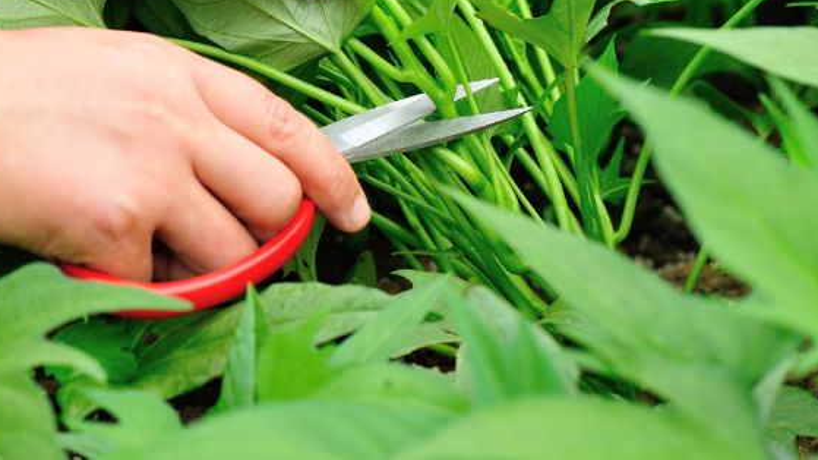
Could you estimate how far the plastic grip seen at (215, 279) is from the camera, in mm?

585mm.

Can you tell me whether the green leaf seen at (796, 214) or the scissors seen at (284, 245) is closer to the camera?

The green leaf.

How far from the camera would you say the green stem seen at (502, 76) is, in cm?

70.6cm.

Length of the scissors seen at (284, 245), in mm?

166mm.

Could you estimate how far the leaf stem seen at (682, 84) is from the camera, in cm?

65.3cm.

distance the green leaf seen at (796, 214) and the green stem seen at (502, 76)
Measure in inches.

10.2in.

